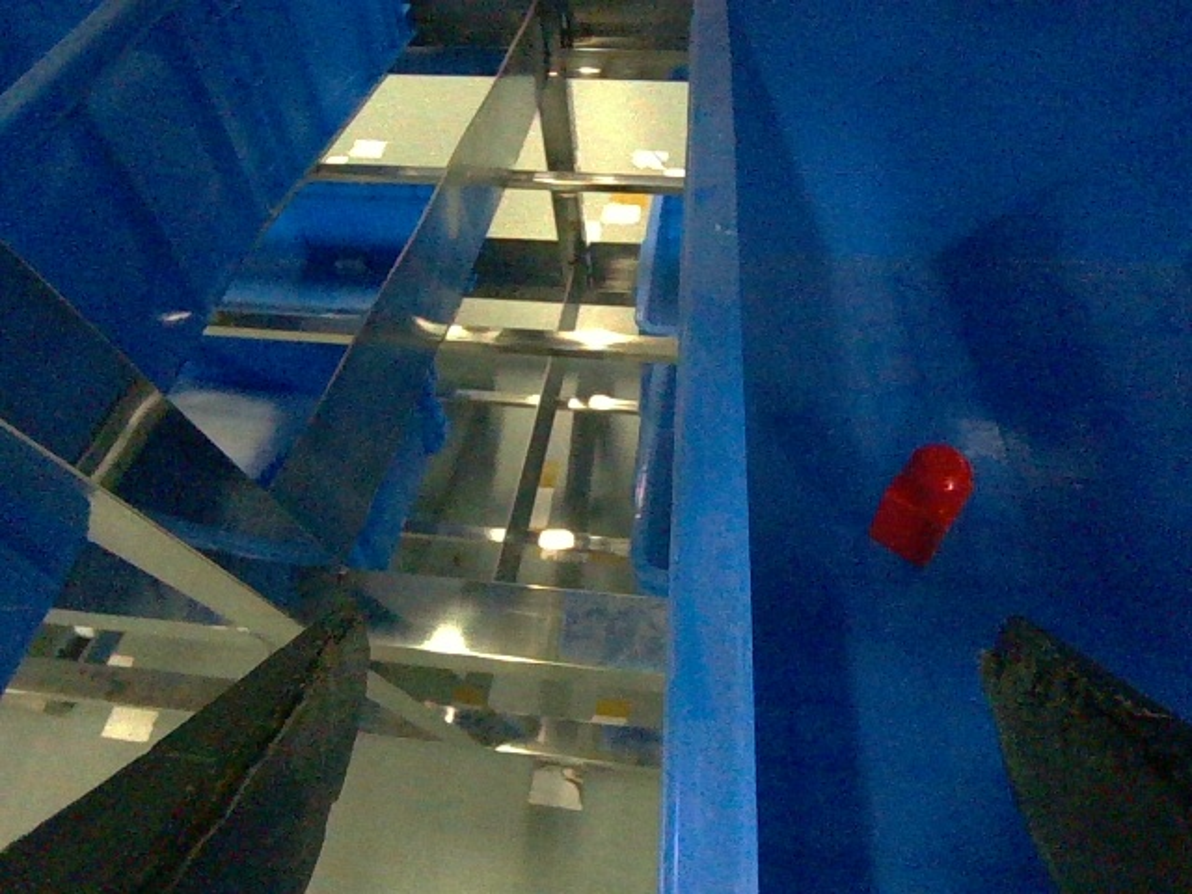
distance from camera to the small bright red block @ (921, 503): 33.1 centimeters
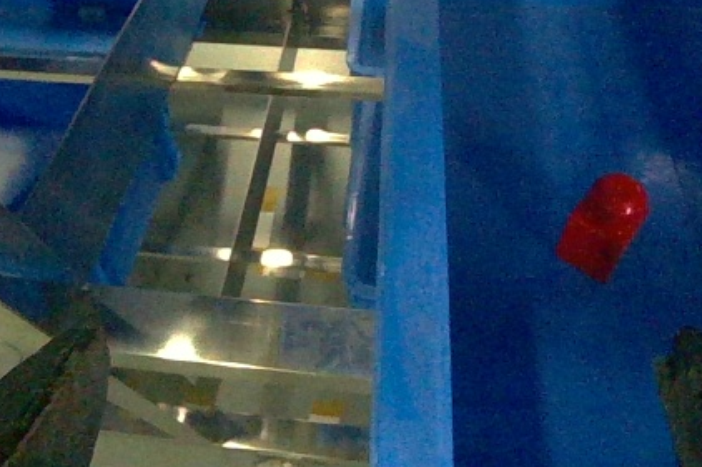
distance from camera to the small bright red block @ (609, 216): 32.7 centimeters
